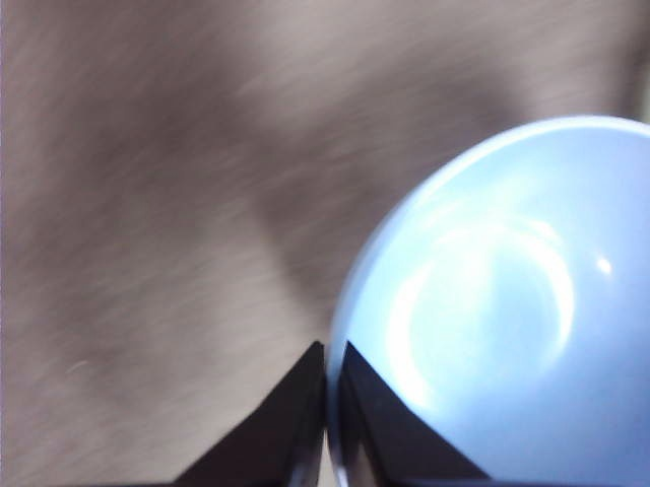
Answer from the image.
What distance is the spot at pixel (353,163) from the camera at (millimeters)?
about 199 millimeters
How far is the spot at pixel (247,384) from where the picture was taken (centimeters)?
about 19 centimeters
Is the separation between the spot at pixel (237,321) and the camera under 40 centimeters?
yes
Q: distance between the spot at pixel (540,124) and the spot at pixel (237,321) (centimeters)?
about 13 centimeters
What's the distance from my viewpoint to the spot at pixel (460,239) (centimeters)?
about 16 centimeters
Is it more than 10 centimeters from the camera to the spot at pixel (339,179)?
yes
